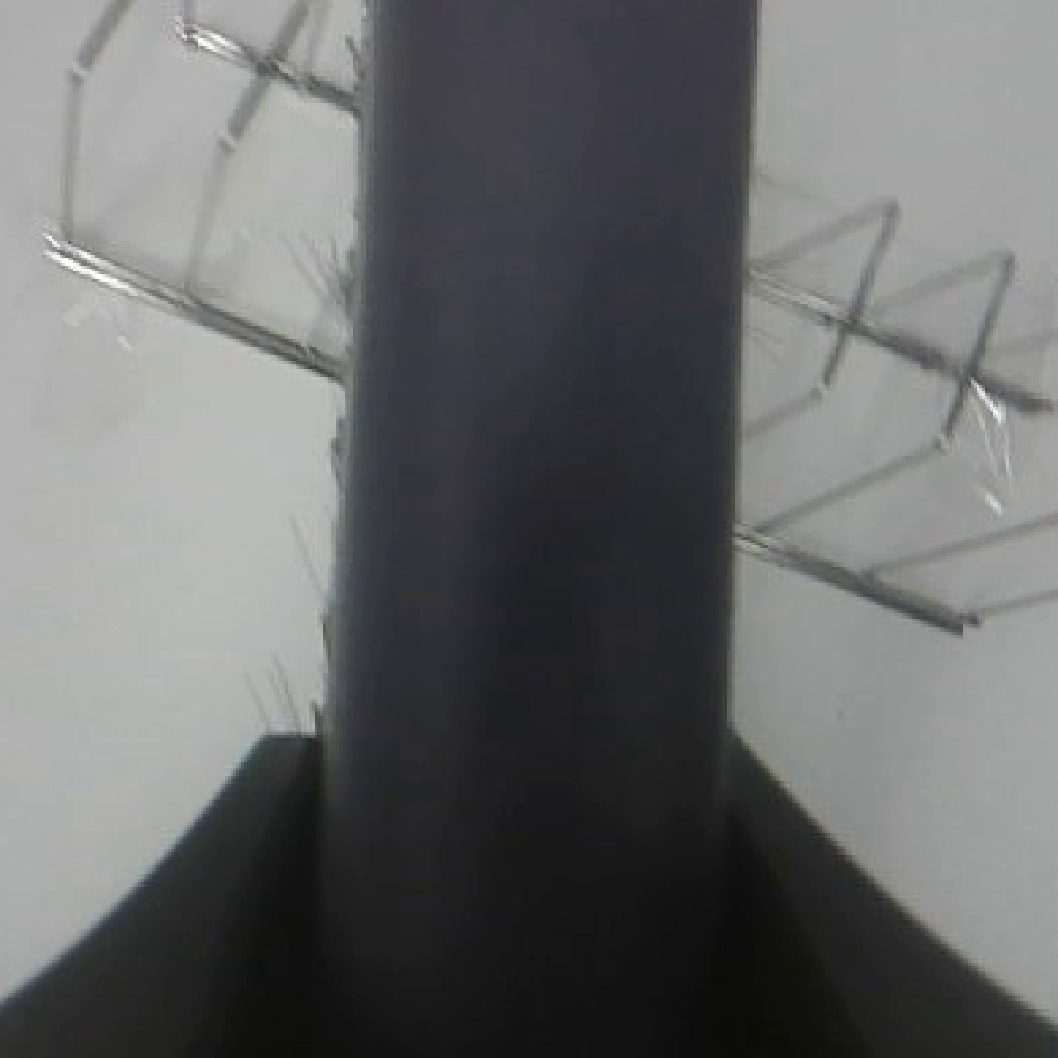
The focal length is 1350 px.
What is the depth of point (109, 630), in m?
0.366
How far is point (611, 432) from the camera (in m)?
0.094
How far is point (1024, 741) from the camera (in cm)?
42.6
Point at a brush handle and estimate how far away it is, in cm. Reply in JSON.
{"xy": [543, 362], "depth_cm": 9.5}
